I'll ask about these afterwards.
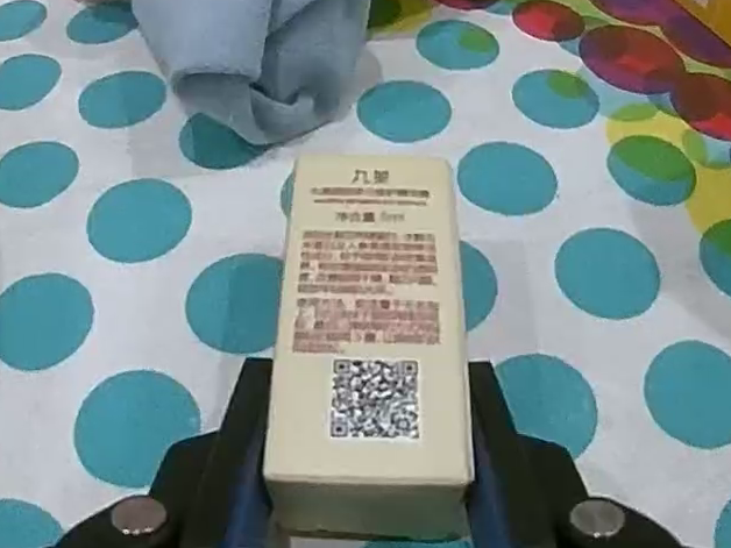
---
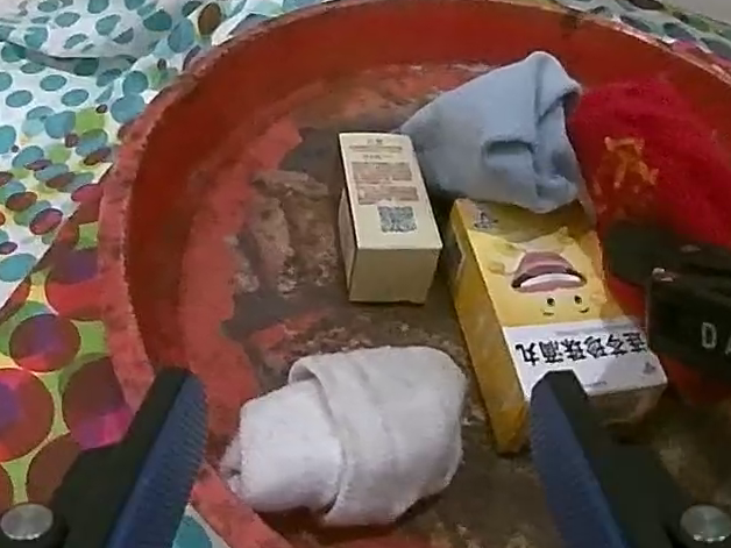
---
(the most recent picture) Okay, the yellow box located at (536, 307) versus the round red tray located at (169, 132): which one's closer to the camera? That would be the yellow box.
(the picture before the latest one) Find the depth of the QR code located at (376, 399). I'd estimate 0.099 metres.
